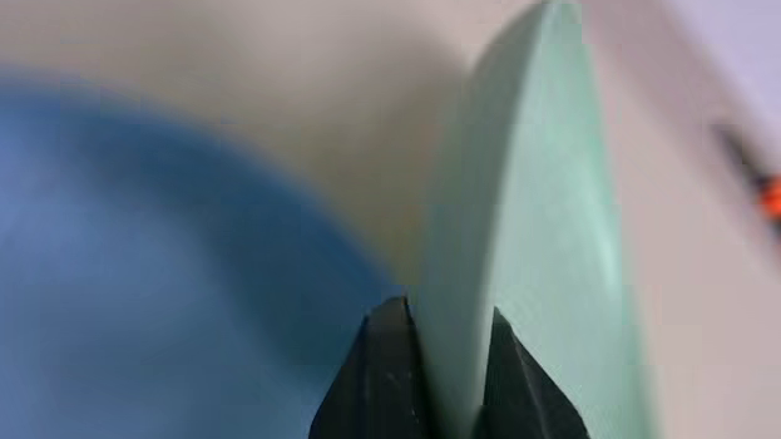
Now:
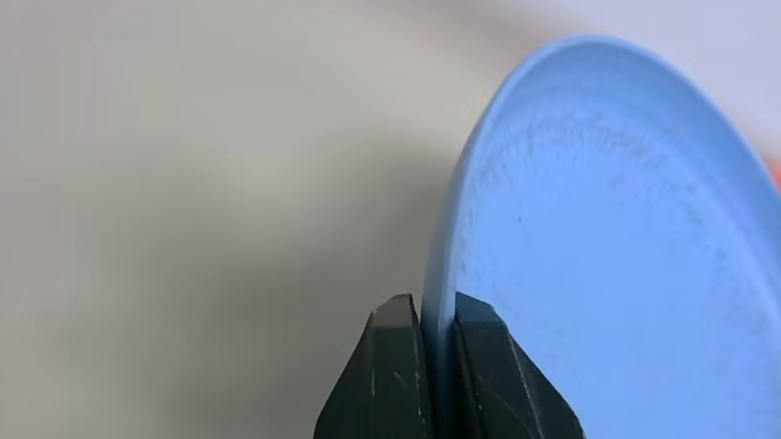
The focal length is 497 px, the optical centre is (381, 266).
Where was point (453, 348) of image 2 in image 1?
on the gripper
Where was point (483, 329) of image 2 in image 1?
on the gripper
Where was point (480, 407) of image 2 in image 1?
on the gripper
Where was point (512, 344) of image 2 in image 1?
on the gripper
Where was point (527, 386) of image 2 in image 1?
on the gripper
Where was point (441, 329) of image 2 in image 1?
on the gripper
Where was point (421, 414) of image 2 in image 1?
on the gripper
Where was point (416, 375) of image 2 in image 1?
on the gripper
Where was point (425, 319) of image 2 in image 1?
on the gripper
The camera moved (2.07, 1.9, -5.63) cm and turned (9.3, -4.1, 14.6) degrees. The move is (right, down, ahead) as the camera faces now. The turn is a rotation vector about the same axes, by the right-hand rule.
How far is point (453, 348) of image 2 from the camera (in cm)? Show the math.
In image 1: it moves with the camera, so can't triangulate
Depth by eye ~ 7.7 cm
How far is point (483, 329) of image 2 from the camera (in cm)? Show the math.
In image 1: it moves with the camera, so can't triangulate
Depth by eye ~ 7.6 cm
